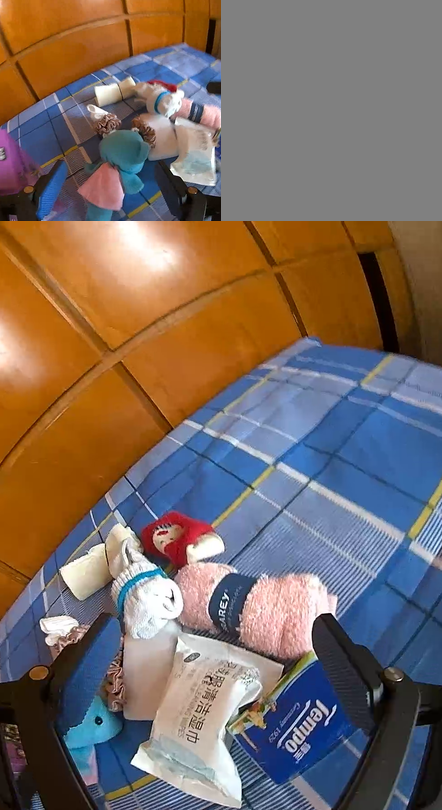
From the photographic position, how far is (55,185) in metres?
0.08

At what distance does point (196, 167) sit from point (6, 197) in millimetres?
223

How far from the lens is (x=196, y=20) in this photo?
581 mm

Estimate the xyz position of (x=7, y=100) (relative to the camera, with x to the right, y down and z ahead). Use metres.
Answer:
(-0.321, -0.038, 0.342)

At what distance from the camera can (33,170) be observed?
0.532 ft

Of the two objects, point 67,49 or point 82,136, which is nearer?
point 82,136

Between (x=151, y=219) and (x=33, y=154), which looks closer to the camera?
(x=151, y=219)

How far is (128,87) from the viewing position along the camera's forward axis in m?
0.32

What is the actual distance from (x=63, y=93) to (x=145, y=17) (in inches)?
16.52

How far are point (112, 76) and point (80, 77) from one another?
11.9 cm

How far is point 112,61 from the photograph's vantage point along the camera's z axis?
0.49 metres

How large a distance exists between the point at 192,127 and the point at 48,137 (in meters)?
0.29

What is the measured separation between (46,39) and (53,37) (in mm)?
21

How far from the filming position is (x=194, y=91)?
0.32 m

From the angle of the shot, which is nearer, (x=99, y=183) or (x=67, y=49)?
(x=99, y=183)

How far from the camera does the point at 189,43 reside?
0.66 metres

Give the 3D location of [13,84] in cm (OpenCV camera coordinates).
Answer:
(-28.6, -8.6, 33.2)

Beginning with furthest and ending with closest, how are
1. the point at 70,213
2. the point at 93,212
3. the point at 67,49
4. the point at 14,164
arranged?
the point at 67,49 → the point at 70,213 → the point at 93,212 → the point at 14,164

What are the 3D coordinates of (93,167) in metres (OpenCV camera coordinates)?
(-0.029, 0.093, 0.214)

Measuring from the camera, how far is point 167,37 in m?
0.56

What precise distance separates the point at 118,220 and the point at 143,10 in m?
0.61

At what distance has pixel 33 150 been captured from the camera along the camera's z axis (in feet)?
0.85

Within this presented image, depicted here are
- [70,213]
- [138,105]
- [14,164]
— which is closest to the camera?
[14,164]
